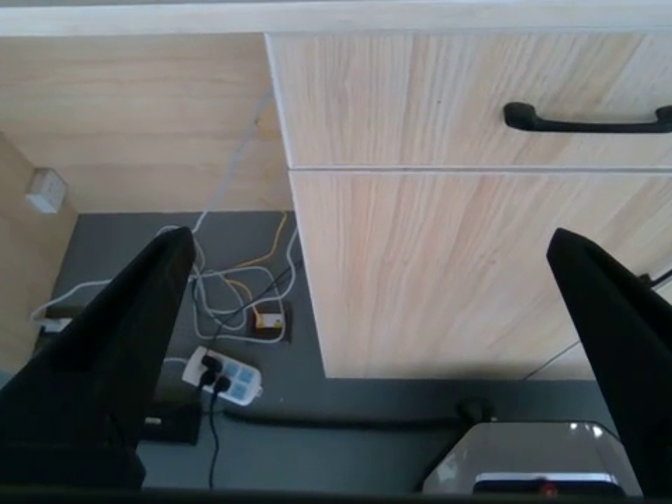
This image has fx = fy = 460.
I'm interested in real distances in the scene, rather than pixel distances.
pixel (x=90, y=251) distance from pixel (x=366, y=431) ... 799mm.
depth reading for pixel (x=90, y=251) ... 1165mm.
pixel (x=668, y=83) z distance from camera ... 302mm.
